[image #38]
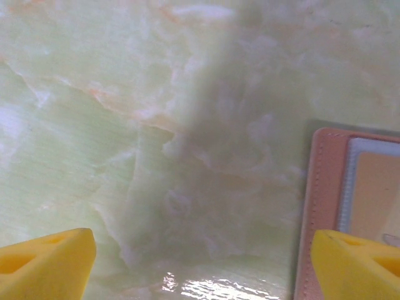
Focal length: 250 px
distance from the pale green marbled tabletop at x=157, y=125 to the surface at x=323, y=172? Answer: approx. 8.4 centimeters
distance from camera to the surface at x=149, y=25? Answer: approx. 11.6 centimeters
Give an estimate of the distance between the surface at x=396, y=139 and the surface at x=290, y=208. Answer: approx. 6.1 centimeters
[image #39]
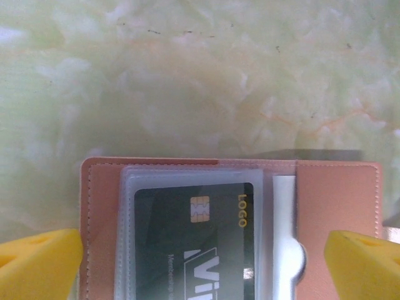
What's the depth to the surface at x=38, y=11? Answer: approx. 9.7 centimeters
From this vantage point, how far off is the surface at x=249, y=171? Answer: approx. 11.6 centimeters
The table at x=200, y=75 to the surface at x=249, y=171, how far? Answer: approx. 5.2 centimeters
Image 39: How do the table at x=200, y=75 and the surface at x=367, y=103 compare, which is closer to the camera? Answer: the table at x=200, y=75
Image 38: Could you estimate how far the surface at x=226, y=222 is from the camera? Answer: approx. 11.6 centimeters
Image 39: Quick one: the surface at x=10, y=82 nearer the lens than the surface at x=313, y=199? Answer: yes
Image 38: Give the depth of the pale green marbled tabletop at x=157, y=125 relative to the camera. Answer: approx. 11.5 centimeters
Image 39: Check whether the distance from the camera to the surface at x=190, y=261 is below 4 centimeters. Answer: no
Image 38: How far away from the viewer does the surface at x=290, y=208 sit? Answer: approx. 11.8 centimeters
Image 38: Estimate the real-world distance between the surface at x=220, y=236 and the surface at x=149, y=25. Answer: approx. 10.5 centimeters
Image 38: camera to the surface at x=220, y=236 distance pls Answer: approx. 11.5 centimeters
